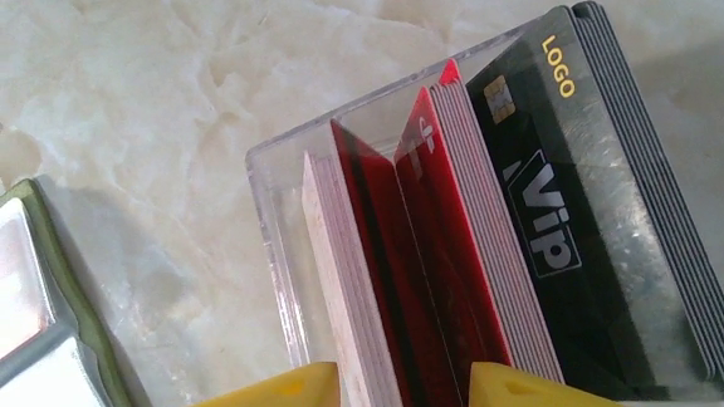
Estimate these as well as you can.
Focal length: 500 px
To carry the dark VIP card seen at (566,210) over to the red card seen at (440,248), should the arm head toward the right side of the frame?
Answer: no
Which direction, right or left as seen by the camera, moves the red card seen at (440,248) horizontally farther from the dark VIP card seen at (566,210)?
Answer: left
